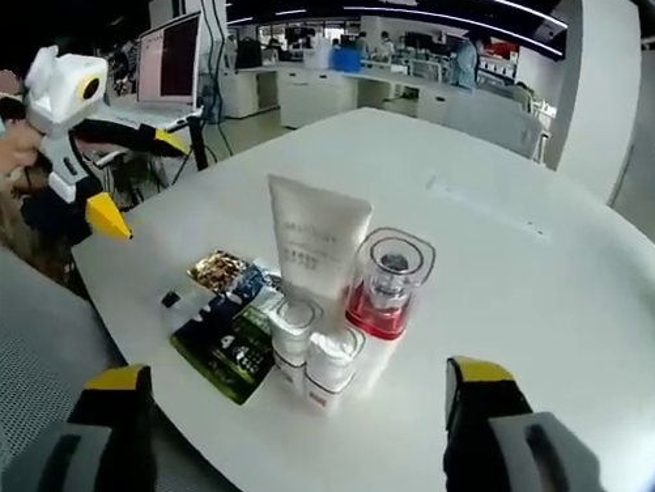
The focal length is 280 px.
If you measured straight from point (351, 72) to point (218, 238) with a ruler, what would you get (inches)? 100.5 inches.
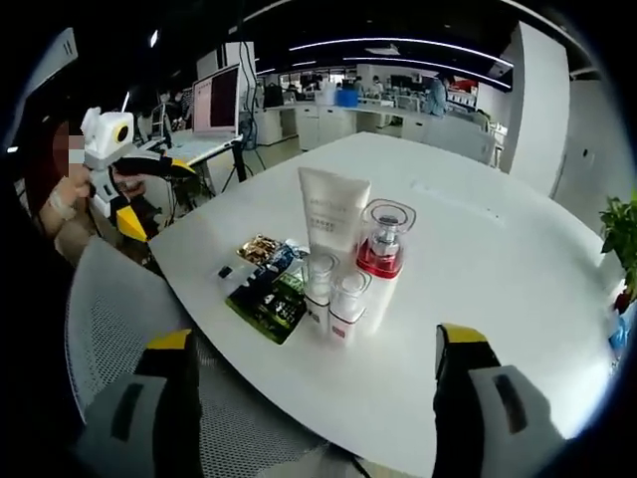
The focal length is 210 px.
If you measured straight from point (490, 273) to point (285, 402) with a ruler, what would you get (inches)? 14.9 inches.
